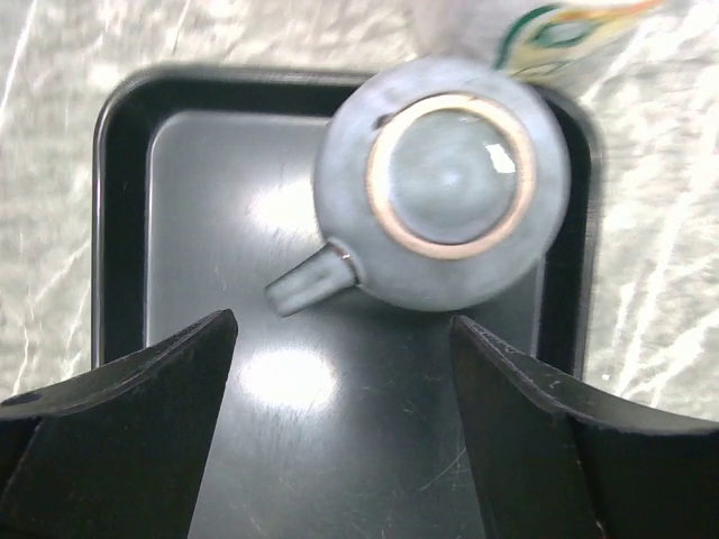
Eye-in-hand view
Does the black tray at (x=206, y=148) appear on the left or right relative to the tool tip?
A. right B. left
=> B
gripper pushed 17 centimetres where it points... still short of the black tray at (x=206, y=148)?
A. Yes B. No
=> B
